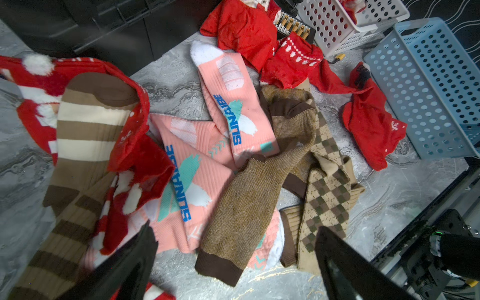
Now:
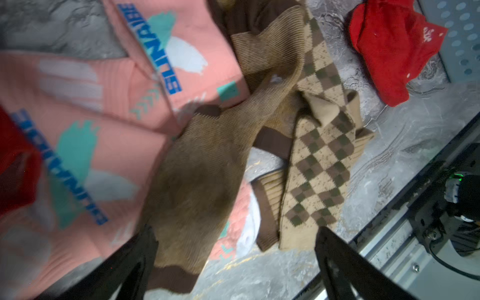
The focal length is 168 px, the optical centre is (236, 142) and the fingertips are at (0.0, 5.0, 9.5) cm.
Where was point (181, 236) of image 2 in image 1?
[236, 237]
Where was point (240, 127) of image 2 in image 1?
[278, 169]
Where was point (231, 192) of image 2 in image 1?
[269, 211]
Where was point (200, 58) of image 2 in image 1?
[253, 126]
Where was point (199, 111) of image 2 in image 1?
[253, 157]
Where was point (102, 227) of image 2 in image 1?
[186, 223]
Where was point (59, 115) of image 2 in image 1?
[185, 149]
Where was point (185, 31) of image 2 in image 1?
[247, 111]
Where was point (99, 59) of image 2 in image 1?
[195, 120]
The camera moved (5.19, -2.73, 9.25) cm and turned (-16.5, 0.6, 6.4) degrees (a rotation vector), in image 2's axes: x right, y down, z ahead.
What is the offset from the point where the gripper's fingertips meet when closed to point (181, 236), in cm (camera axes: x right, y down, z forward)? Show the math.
In image 1: (236, 237)
Lens distortion: small
Corrected for the turn = (236, 237) rotated by (16.5, -0.6, -6.4) degrees = (241, 180)
Parallax in x = 241 - 181 = 60 px
Pixels from centre = 241 - 236 = 5 px
Depth = (focal length * move right - pixels from centre * move ahead) / parallax = (168 * 5.19 - 5 * 9.25) / 60 = (871.92 - 46.25) / 60 = 825.67 / 60 = 13.8 cm
Right of the camera ≈ -4.6 cm
Down from the camera ≈ 7.3 cm
Offset = (right, down, depth) - fingertips = (-4.6, 7.3, 13.8) - (0.0, 5.0, 9.5) = (-4.6, 2.3, 4.3) cm
Would closing now pinch that exact spot? no
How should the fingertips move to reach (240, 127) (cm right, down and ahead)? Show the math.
In image 1: (278, 169)
Lens distortion: small
Corrected for the turn = (278, 169) rotated by (16.5, -0.6, -6.4) degrees = (276, 116)
Parallax in x = 276 - 240 = 36 px
Pixels from centre = 276 - 236 = 40 px
Depth = (focal length * move right - pixels from centre * move ahead) / parallax = (168 * 5.19 - 40 * 9.25) / 36 = (871.92 - 370) / 36 = 501.92 / 36 = 13.9 cm
Right of the camera = (x - centre x) * depth / focal length = (240 - 236) * 13.9 / 168 = 0.3 cm
Down from the camera = (y - centre y) * depth / focal length = (127 - 142) * 13.9 / 168 = -1.2 cm
Offset = (right, down, depth) - fingertips = (0.3, -1.2, 13.9) - (0.0, 5.0, 9.5) = (0.3, -6.2, 4.4) cm
Would closing now pinch that exact spot? no
